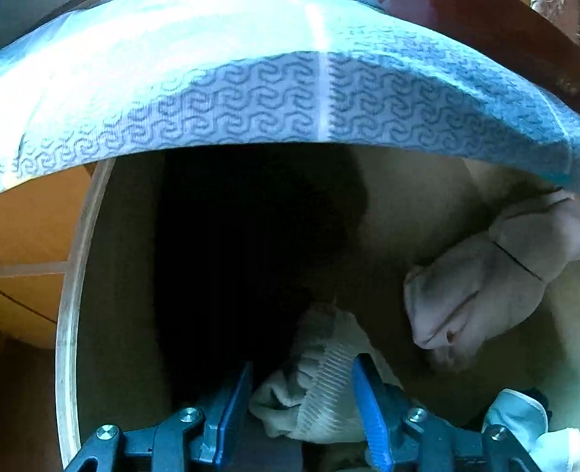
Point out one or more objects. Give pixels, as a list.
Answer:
- ribbed band [323,387]
- beige garment [494,285]
- wooden drawer [72,285]
- pale blue garment [522,419]

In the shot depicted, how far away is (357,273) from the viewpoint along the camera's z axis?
0.230 metres

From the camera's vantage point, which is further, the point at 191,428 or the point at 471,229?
the point at 471,229

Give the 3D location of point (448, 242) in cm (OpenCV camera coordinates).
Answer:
(15.5, 0.2, 25.1)

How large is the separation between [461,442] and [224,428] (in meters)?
0.070

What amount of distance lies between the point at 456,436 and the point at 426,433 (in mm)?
12

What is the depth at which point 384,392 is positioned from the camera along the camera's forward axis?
7.9 cm

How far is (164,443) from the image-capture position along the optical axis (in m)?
0.054

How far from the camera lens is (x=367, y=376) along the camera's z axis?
3.58 inches

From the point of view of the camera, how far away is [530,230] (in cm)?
18.2

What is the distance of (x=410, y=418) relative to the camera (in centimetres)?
6.3

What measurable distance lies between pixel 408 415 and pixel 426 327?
0.142 m

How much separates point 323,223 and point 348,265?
0.045m

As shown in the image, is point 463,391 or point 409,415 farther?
point 463,391

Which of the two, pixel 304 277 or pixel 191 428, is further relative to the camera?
pixel 304 277

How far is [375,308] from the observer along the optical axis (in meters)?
0.215

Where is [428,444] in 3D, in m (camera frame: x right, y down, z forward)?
(0.035, 0.051, 0.051)

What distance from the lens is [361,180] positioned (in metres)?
0.281
